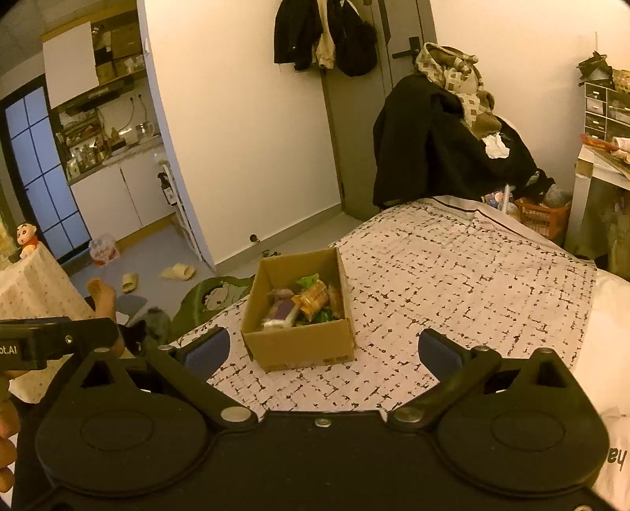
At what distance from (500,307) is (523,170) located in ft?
1.640

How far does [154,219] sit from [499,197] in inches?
98.10

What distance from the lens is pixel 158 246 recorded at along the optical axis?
1977mm

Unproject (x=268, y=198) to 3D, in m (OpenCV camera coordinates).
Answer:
(-0.299, -0.331, 1.567)

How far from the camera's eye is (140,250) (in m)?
1.997

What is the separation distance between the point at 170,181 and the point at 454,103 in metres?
1.441

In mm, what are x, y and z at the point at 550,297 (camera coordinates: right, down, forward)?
(413, 70, 413)

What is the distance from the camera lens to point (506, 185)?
72.3 centimetres

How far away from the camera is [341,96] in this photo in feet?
4.753

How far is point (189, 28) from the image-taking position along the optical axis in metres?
0.943

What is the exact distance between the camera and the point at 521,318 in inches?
15.77

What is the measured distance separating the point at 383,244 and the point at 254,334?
389 mm

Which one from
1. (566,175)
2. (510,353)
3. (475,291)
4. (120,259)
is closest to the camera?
(510,353)

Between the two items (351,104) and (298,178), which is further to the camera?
(298,178)

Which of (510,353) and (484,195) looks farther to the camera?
(484,195)

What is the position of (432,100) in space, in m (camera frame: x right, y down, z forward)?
(0.267, -0.388, 0.612)

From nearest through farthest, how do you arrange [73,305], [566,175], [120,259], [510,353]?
[510,353]
[73,305]
[566,175]
[120,259]

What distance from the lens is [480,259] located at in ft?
1.791

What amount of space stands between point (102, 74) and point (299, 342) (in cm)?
269.8

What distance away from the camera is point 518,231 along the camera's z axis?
60.3 cm

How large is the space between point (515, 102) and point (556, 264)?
0.672 metres

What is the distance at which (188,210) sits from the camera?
4.659 feet

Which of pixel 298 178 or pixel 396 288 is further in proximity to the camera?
pixel 298 178
